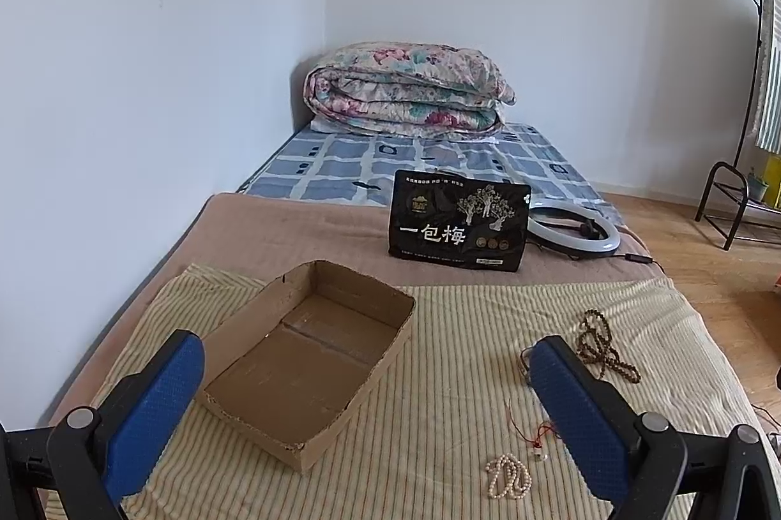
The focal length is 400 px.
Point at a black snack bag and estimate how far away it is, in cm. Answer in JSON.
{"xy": [449, 220], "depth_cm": 65.5}
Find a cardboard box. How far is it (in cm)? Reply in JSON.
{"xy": [292, 364], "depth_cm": 45.5}
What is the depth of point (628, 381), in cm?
41.9
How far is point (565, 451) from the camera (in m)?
0.343
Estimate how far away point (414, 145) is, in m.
1.313
